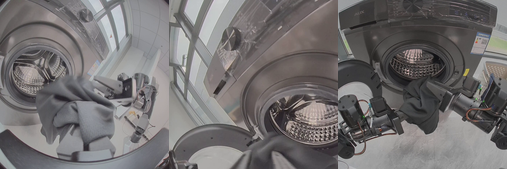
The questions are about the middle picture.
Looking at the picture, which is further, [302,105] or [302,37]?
[302,105]

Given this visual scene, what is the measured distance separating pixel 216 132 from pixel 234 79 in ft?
0.65

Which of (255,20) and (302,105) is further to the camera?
(302,105)

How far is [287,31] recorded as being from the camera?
6.06 inches

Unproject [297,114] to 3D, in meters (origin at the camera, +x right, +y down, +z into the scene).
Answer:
(0.287, 0.187, 0.555)

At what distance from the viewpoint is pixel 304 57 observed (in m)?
0.16

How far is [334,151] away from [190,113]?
4085 mm

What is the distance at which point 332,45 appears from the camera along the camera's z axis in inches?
4.82

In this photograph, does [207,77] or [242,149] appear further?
[207,77]

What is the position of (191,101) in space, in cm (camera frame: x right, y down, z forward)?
(-229.5, 52.9, 310.4)

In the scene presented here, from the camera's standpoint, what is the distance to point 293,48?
0.16 m

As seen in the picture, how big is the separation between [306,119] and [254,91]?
43.9 cm

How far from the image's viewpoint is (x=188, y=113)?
3.11 m

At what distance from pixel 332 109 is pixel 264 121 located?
40.7 centimetres

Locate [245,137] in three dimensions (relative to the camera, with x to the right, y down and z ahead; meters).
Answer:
(-0.031, 0.196, 0.320)

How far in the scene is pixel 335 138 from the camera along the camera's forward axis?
0.24 meters

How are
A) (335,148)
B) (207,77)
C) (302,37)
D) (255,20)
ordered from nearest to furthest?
(302,37) → (255,20) → (335,148) → (207,77)

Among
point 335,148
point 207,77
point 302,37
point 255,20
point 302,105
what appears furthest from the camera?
point 302,105

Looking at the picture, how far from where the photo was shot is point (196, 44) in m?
1.44

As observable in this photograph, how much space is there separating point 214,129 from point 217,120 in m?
2.53

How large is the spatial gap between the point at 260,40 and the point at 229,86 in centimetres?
18.2

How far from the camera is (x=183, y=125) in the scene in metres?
2.84

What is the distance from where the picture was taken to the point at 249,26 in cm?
18.5
